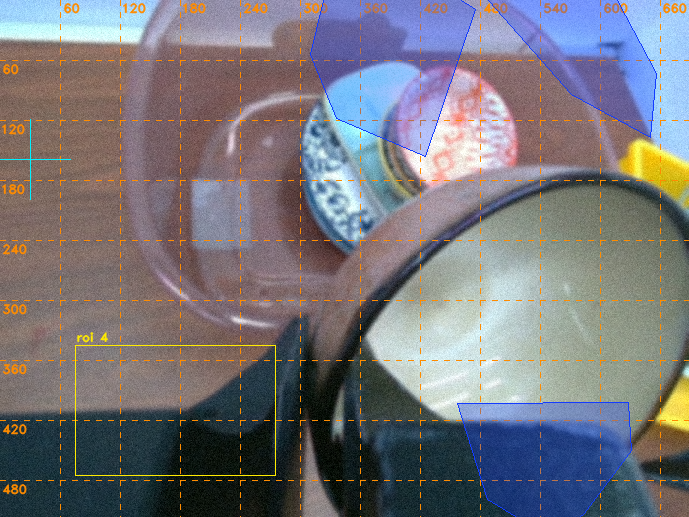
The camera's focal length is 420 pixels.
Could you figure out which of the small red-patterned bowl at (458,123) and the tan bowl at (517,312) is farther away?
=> The small red-patterned bowl is farther.
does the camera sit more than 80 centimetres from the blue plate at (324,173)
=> Nope
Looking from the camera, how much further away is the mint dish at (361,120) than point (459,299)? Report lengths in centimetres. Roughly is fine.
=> Around 26 centimetres, I think.
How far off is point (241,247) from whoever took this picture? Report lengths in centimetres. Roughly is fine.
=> Approximately 42 centimetres.
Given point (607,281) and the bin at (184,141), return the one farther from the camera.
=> The bin at (184,141) is the farther one.
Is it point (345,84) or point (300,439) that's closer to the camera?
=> Point (300,439) is in front.
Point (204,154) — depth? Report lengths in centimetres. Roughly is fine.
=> I'd say 43 centimetres.
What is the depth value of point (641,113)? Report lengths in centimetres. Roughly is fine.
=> The camera is 75 centimetres from point (641,113).
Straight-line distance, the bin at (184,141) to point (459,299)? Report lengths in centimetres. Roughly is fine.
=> The distance is about 36 centimetres.
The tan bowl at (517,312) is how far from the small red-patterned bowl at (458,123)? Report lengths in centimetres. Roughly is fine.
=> My estimate is 28 centimetres.
